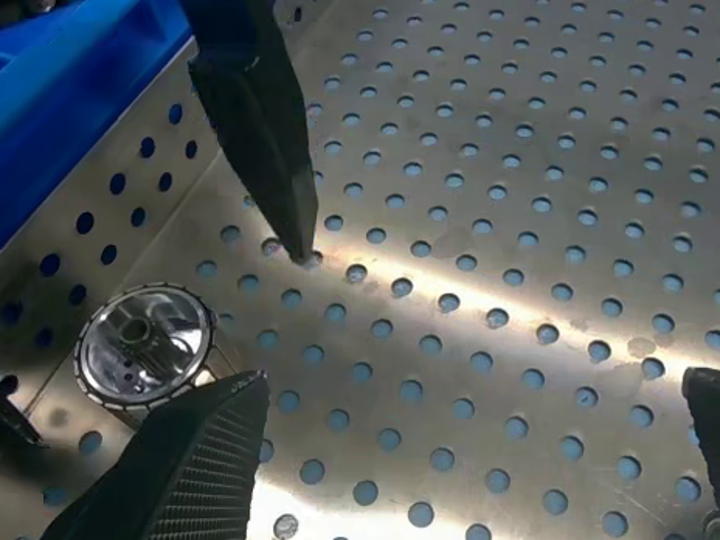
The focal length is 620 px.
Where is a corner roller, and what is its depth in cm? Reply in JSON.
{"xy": [143, 346], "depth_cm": 16.3}
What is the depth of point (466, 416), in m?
0.180
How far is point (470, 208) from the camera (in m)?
0.219
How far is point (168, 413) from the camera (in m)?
0.078
